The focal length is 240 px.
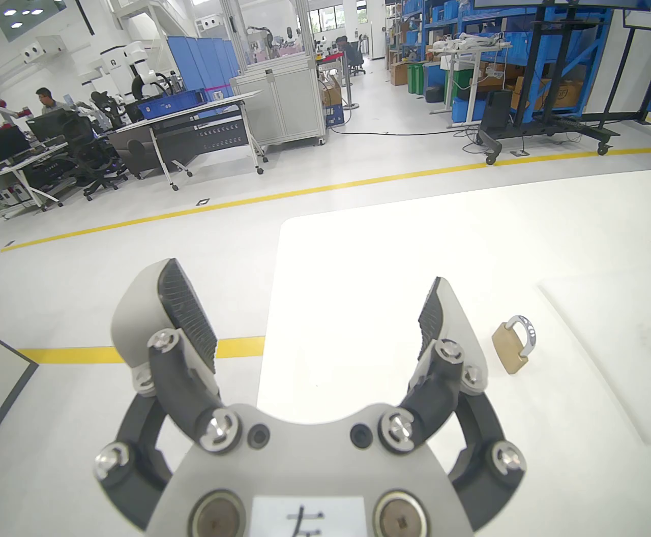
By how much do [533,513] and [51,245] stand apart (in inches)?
145.29

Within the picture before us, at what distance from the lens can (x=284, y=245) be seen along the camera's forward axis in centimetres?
46.0

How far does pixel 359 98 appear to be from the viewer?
4195 mm

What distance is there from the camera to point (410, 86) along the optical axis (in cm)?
409.4

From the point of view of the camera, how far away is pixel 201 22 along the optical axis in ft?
10.433

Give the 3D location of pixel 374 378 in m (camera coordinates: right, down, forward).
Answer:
(0.065, 0.124, 0.271)

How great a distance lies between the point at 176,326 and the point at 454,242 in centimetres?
41.4

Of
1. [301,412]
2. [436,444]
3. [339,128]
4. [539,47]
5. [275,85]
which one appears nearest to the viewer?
[436,444]

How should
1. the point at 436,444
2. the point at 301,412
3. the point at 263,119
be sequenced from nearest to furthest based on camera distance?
the point at 436,444
the point at 301,412
the point at 263,119

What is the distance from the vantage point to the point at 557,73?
1.696 meters

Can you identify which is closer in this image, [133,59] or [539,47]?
[539,47]

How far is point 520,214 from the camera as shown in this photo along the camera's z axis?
410mm

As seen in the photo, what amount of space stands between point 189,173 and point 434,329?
3527 millimetres

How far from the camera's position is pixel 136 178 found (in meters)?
3.359

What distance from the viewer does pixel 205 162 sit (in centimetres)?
323.9

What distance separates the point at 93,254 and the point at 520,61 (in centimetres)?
410.1

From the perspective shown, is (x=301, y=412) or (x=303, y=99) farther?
(x=303, y=99)

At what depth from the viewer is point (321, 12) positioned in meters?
4.891

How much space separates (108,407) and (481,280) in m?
1.488

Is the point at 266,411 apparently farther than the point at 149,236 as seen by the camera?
No

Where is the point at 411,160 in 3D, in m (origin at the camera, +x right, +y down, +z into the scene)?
(0.890, -1.010, 2.232)

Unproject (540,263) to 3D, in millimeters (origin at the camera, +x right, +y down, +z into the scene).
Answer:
(323, -7, 333)

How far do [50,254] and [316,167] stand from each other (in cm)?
277.8
